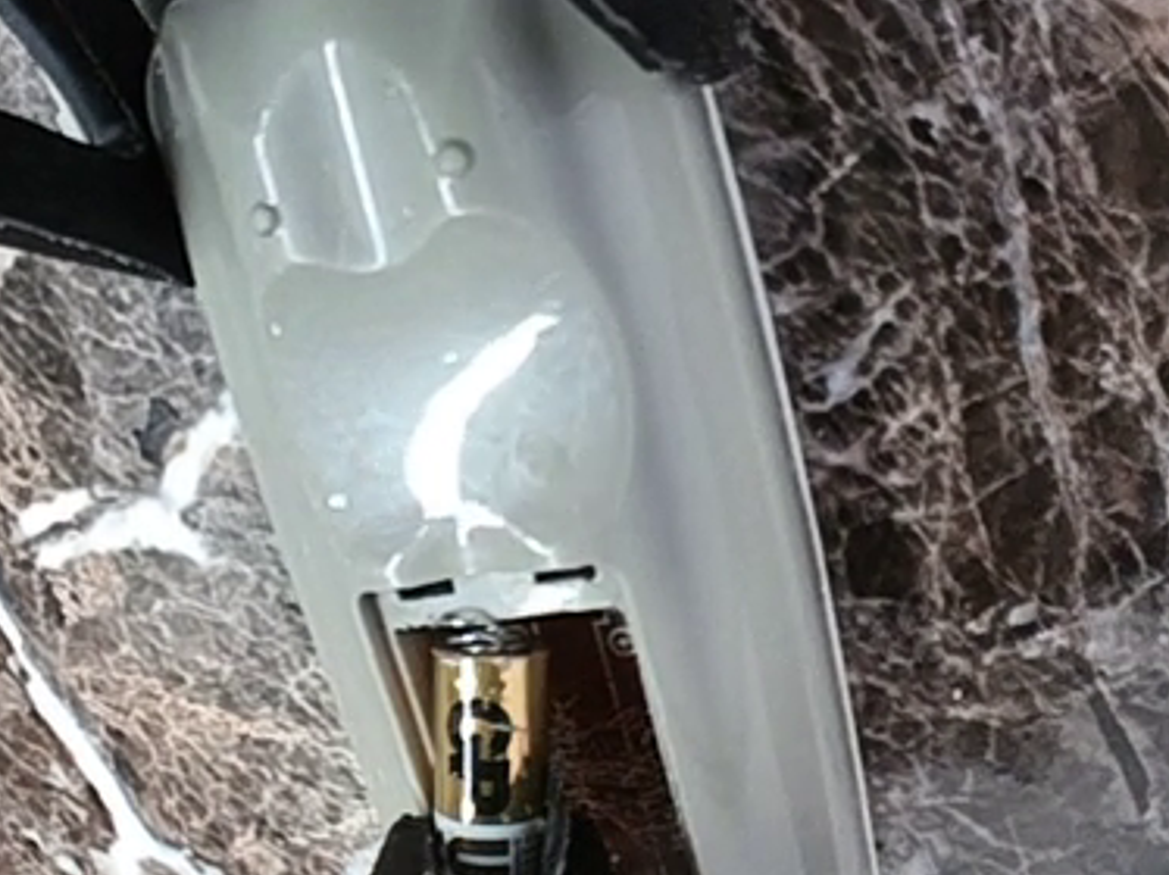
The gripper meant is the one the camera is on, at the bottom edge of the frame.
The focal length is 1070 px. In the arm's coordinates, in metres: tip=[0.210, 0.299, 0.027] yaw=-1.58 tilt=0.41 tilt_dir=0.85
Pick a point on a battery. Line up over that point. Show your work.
Battery: pixel (492, 670)
Spot straight below the gripper: (490, 857)
Offset right in the image: about 0.002 m
Offset up in the image: about 0.023 m
Image right, in the arm's axes = (cos(yaw), sin(yaw)) = (cos(-1.58), sin(-1.58)) = (-0.009, -1.000)
Image up, in the arm's axes = (-sin(yaw), cos(yaw)) = (1.000, -0.009)
Move = offset right * image right + offset up * image up = 0.002 * (-0.009, -1.000) + 0.023 * (1.000, -0.009) = (0.023, -0.002) m
Goal = tip + move = (0.210, 0.299) + (0.023, -0.002) = (0.233, 0.297) m
Length of the move = sqrt(0.023^2 + (-0.002)^2) = 0.023 m
Lined up to begin with (within 0.02 m)? 0.023 >= 0.02, so no
